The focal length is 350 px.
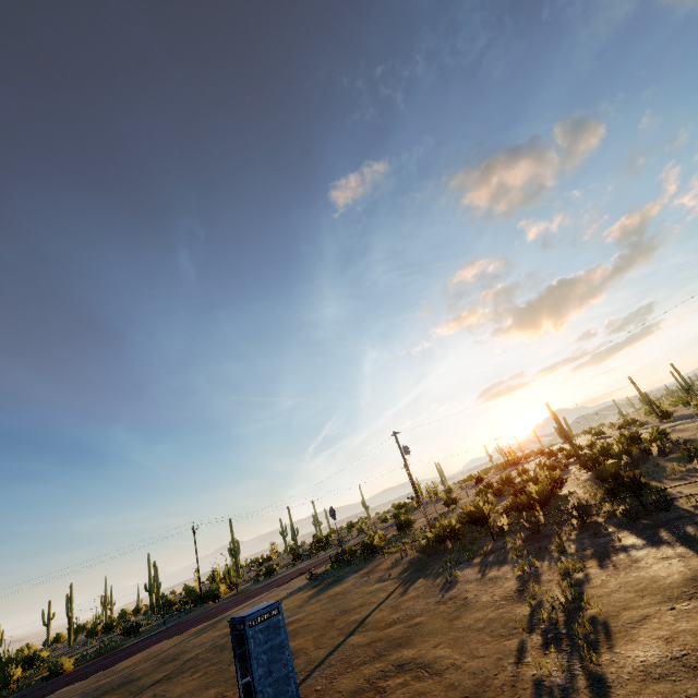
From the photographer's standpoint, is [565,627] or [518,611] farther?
[518,611]

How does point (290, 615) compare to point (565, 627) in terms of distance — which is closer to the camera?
point (565, 627)

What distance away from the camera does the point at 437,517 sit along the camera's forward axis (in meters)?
40.9

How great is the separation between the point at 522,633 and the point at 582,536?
849 cm

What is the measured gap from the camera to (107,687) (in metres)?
18.3

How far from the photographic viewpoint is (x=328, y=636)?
1412cm

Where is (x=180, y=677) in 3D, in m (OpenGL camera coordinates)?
(-7.66, -14.94, -15.86)

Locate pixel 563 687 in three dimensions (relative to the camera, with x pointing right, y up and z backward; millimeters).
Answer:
(4006, -6330, -6523)

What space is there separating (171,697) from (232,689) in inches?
148

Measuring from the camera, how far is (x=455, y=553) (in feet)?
67.5

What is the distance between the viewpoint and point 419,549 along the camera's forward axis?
933 inches

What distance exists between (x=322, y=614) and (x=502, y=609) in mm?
10516

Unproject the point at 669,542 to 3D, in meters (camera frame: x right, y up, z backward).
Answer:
(10.33, -6.24, -11.26)

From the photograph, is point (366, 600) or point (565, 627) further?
point (366, 600)

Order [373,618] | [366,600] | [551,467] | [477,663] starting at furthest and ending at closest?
[551,467] > [366,600] > [373,618] > [477,663]

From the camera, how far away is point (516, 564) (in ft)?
45.1

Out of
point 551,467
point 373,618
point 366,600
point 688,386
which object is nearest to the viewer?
point 373,618

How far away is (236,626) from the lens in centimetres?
849

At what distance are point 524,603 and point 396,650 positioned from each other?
4.20 m

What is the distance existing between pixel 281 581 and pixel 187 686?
68.7 feet

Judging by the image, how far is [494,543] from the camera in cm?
1948

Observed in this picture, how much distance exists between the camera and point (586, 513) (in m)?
17.1

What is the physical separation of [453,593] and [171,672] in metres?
14.6
